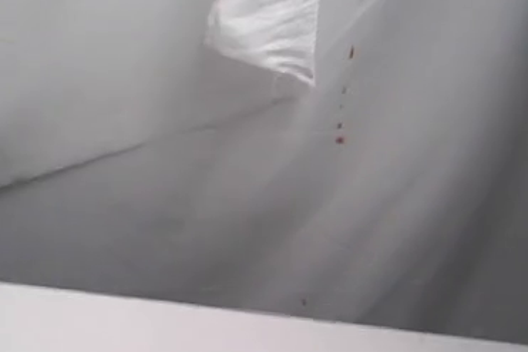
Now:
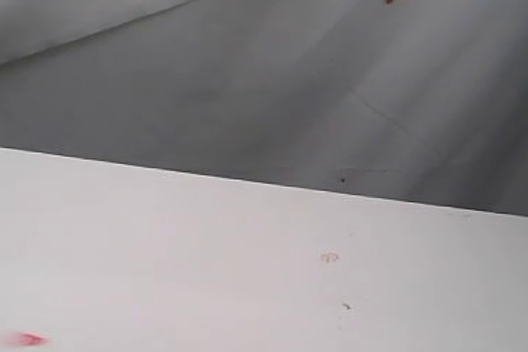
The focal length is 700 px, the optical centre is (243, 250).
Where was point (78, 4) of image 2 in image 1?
[47, 142]
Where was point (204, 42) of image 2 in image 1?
[167, 176]
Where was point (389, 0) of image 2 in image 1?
[340, 140]
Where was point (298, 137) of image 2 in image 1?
[258, 264]
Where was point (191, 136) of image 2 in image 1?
[154, 263]
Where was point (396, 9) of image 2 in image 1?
[346, 147]
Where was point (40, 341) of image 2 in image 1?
out of view
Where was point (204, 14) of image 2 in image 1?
[167, 151]
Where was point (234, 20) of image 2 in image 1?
[195, 156]
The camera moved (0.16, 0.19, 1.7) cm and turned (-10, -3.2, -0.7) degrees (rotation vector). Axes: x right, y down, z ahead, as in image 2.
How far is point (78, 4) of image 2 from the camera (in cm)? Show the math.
In image 1: (47, 142)
Lens distortion: small
With the camera's turn undone = (47, 142) rotated by (10, 3.2, 0.7) degrees = (83, 12)
Shift in y = 12 − 4 = 8 px, too small to triangulate
Depth by eye ≈ 88.9 cm
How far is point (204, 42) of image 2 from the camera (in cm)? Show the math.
In image 1: (167, 176)
Lens distortion: small
With the camera's turn undone = (167, 176) rotated by (10, 3.2, 0.7) degrees = (206, 49)
Shift in y = 49 − 42 = 7 px, too small to triangulate
Depth by eye ≈ 91.3 cm
